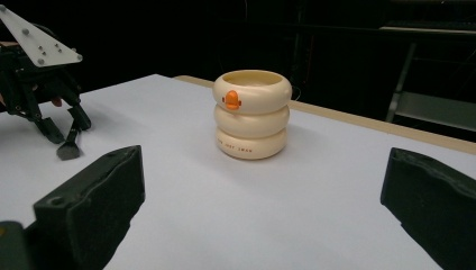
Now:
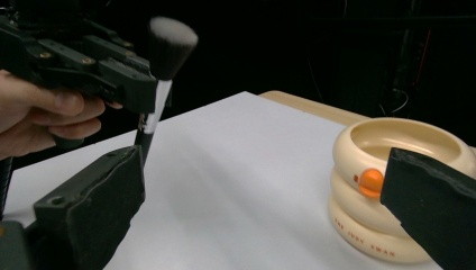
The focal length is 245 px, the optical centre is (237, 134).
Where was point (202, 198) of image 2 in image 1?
[116, 145]
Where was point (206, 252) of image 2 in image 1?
hidden
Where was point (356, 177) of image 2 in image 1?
[223, 98]
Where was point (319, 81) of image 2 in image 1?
hidden
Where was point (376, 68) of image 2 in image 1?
[274, 65]
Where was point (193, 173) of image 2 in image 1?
[107, 130]
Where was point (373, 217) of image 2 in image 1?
[237, 126]
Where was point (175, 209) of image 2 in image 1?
[90, 154]
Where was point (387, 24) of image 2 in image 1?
[278, 28]
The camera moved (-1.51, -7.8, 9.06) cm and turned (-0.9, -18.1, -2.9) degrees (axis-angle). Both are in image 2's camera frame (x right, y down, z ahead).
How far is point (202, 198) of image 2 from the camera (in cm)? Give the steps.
Match in image 1: (116, 145)
Lens distortion: small
Corrected for the turn = (116, 145) rotated by (0.9, 18.1, 2.9) degrees = (202, 137)
Disparity in y = 137 - 198 = -61 px
Pixels from centre = 137 - 134 = 3 px
Depth = (focal length * move down - pixels from centre * move ahead) / disparity = (245 * (-7.8) - 3 * 9.06) / (-61) = (-1911 - 27.18) / (-61) = -1938.18 / (-61) = 31.8 cm
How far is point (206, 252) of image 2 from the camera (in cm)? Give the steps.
Match in image 1: hidden, so can't triangulate
Depth: about 24.2 cm
